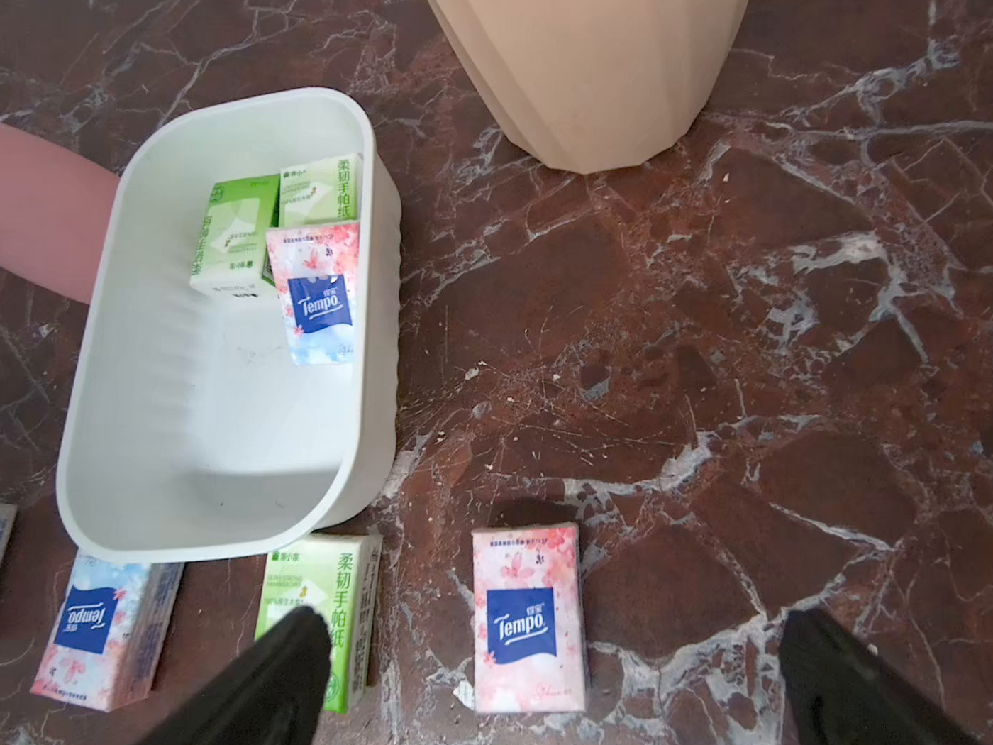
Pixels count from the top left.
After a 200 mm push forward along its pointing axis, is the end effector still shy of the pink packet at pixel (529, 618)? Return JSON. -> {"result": false}
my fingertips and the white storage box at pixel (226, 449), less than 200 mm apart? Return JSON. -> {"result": false}
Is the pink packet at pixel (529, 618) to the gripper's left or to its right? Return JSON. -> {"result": "left"}
